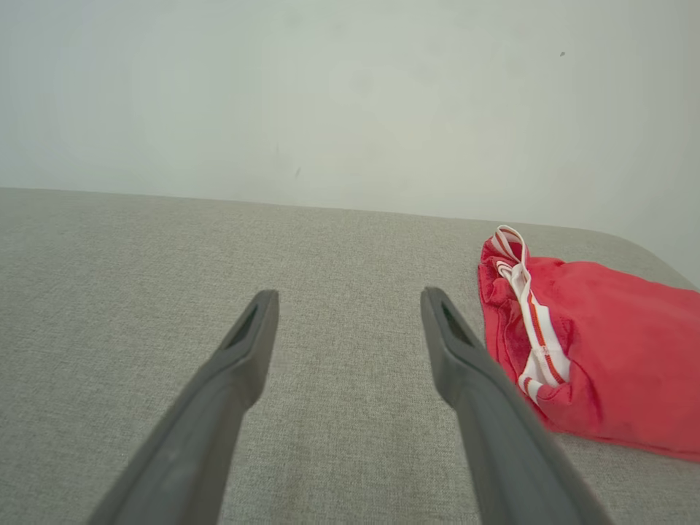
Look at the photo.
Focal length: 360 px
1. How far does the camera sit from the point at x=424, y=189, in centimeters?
60.9 centimeters
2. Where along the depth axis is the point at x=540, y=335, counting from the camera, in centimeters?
20.0 centimeters
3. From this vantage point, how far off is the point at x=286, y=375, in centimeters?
21.5 centimeters
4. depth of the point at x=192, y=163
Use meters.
0.628 meters
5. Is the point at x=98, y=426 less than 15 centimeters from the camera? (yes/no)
no
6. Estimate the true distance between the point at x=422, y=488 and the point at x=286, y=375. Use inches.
3.9 inches
